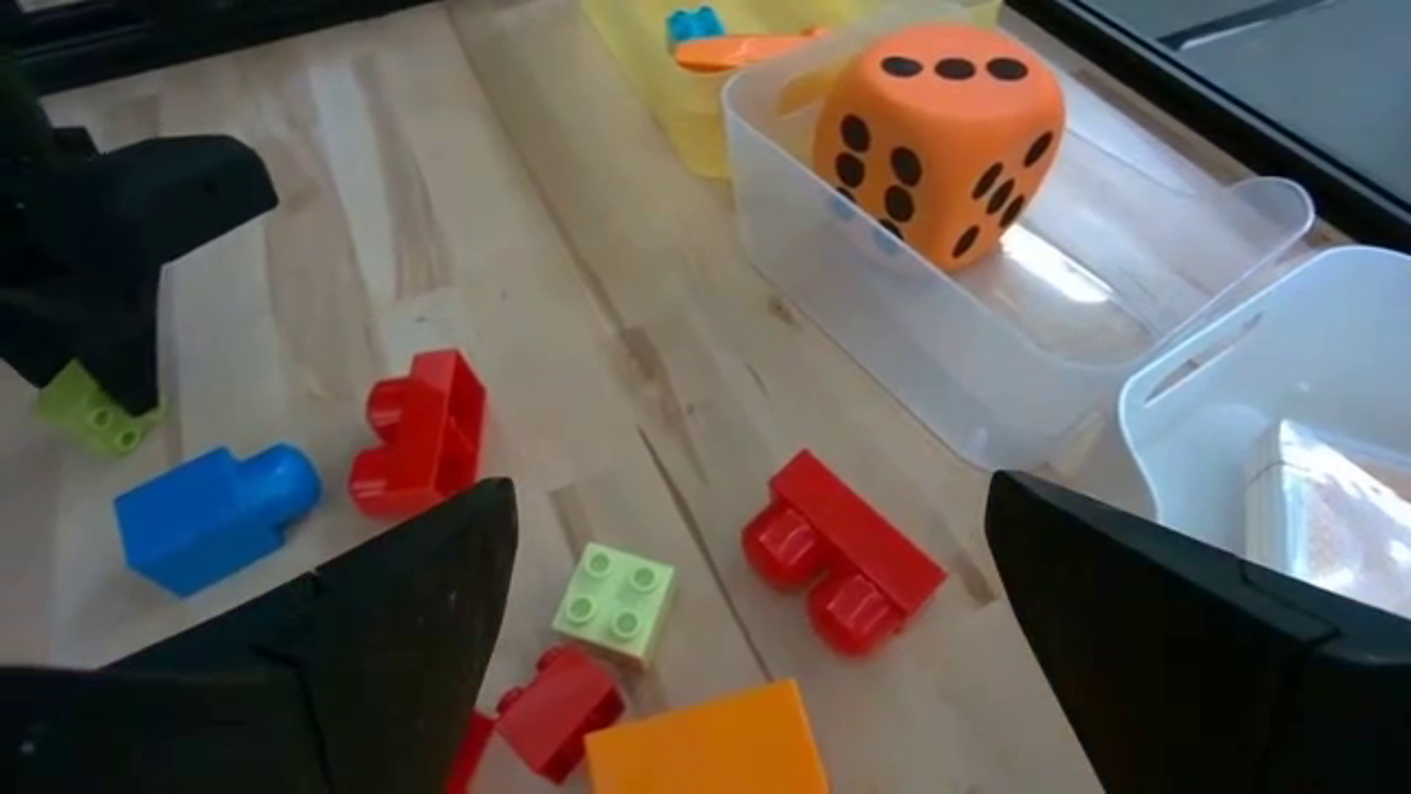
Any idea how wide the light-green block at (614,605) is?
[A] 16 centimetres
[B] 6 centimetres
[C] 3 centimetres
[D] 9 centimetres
[C] 3 centimetres
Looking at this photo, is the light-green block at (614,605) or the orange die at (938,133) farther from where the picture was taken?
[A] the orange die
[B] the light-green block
[A] the orange die
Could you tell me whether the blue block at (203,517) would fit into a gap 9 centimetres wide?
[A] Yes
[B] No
[A] Yes
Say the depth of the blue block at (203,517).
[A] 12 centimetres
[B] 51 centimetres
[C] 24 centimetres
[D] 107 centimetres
[C] 24 centimetres
